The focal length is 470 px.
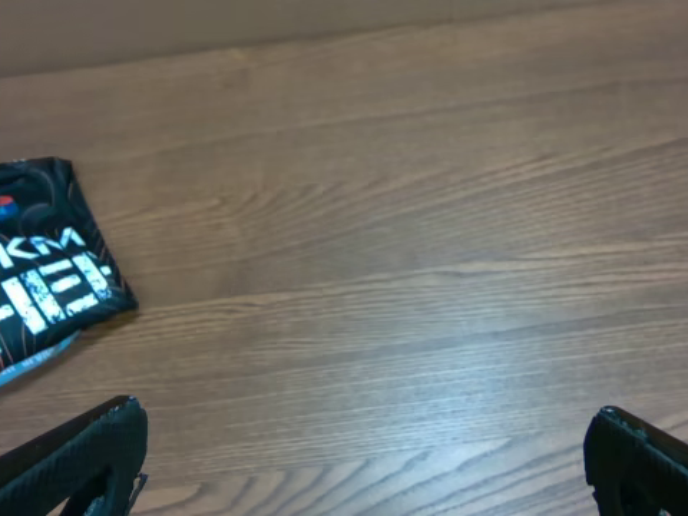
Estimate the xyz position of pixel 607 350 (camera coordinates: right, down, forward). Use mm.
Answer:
(231, 81, 394)

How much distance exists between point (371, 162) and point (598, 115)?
0.272 m

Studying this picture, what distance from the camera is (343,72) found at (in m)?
0.593

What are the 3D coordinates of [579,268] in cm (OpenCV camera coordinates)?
(22.7, 1.0, 43.4)

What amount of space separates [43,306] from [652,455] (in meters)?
0.433

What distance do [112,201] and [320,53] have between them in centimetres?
31.8

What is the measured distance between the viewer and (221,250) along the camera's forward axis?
480mm

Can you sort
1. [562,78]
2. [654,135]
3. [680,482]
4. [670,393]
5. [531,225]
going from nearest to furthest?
[680,482]
[670,393]
[531,225]
[654,135]
[562,78]

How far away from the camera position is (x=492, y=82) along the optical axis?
1.849 ft

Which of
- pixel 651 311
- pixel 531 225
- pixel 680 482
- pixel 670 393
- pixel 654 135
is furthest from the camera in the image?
pixel 654 135

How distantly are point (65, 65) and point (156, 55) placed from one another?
4.94 inches

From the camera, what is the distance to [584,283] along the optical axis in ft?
1.399

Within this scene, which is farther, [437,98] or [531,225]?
[437,98]

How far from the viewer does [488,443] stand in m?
0.368

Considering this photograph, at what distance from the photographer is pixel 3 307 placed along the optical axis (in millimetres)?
379

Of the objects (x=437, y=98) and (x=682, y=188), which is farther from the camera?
(x=437, y=98)

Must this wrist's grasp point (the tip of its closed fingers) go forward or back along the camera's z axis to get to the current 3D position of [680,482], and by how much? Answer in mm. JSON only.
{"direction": "back", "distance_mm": 30}

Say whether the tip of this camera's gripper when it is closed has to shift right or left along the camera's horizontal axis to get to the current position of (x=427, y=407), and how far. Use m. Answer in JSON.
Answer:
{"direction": "right", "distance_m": 0.066}

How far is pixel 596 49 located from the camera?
0.578 m

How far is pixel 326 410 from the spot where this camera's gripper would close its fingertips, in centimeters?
31.3

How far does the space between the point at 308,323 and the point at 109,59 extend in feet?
1.588

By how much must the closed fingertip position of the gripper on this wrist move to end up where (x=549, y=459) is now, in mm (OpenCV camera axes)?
(159, 126, 263)

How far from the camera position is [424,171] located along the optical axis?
506 mm

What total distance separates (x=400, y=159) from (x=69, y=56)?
47.4cm

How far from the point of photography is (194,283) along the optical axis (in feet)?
1.522

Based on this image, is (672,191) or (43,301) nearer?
(43,301)

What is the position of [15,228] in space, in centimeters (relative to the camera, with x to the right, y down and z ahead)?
(-29.7, -2.7, 43.5)
